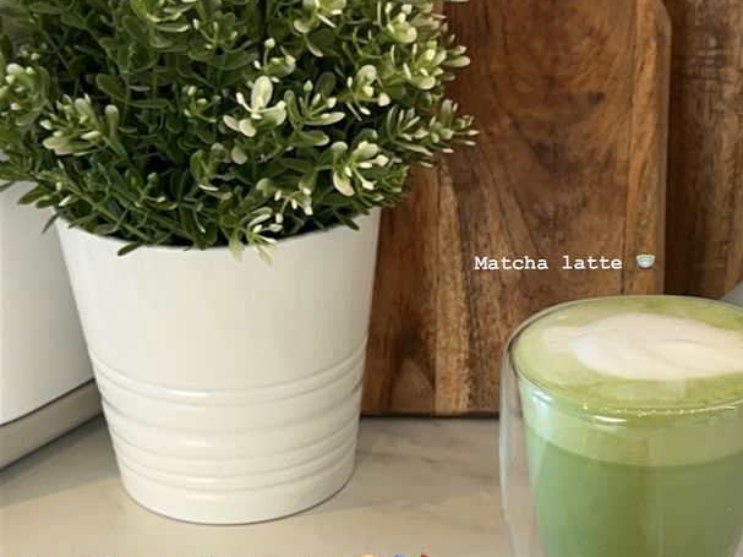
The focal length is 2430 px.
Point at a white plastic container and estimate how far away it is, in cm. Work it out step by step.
Pixel: (228, 369)
Endpoints: (61, 244), (355, 449)
Span in the image = sqrt((355 - 61)^2 + (449 - 244)^2) = 358 px
Physical span ≈ 13.1 cm
Distance = focal length * physical span / span in the image = 2430 * 13.1 / 358 = 88.9 cm
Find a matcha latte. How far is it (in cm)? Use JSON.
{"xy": [645, 441], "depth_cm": 78.3}
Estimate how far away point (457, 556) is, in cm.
89.4
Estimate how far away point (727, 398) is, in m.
0.785
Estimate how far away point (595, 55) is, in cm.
93.8
